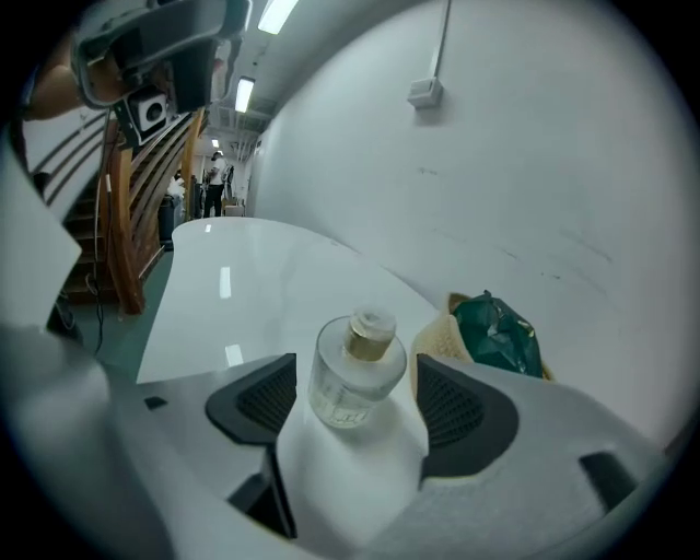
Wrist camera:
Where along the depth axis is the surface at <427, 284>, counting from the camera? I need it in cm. Roughly 41.9 cm from the viewpoint.
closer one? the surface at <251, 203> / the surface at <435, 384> The surface at <435, 384> is closer to the camera.
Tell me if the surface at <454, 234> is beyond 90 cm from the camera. no
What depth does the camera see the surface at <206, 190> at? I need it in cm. Maybe 284.8 cm.
